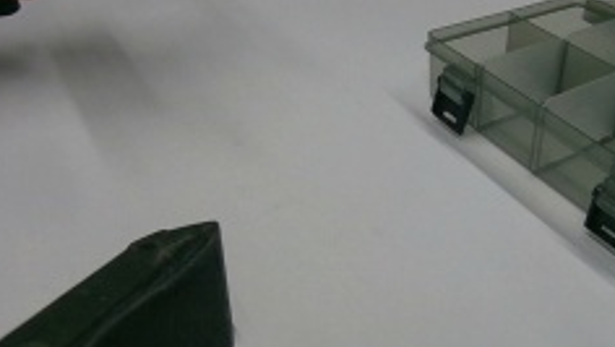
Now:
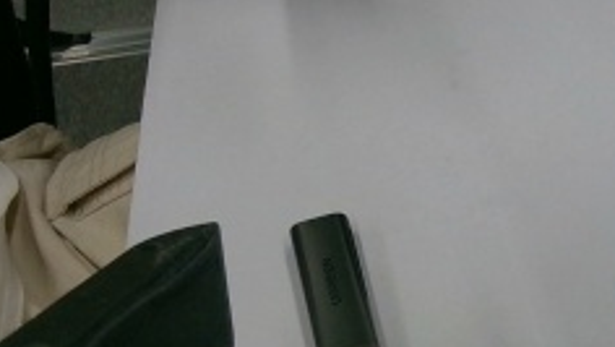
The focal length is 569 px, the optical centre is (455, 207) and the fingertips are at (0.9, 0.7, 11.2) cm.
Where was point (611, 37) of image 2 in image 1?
[346, 94]
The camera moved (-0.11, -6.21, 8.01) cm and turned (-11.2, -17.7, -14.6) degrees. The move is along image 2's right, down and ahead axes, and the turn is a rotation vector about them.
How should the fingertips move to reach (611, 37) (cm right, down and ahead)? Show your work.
In image 1: (346, 94)
Lens distortion: small
Corrected for the turn = (346, 94) rotated by (11.2, 17.7, 14.6) degrees = (570, -30)
Parallax in y = -30 - 37 = -67 px
Pixels from centre = -30 - 207 = -237 px
Depth = (focal length × move down - pixels from centre × move ahead) / parallax = (569 × (-6.21) - (-237) × 8.01) / (-67) = (-3533.49 - (-1898.37)) / (-67) = -1635.12 / (-67) = 24.4 cm
Right of the camera = (x - centre x) × depth / focal length = (611 - 455) × 24.4 / 569 = 6.7 cm
Down from the camera = (y - centre y) × depth / focal length = (37 - 207) × 24.4 / 569 = -7.3 cm
From the fingertips = (right, down, depth) - fingertips = (6.7, -7.3, 24.4) - (0.9, 0.7, 11.2) = (5.8, -8.0, 13.2) cm
Would the fingertips close on that exact spot? no
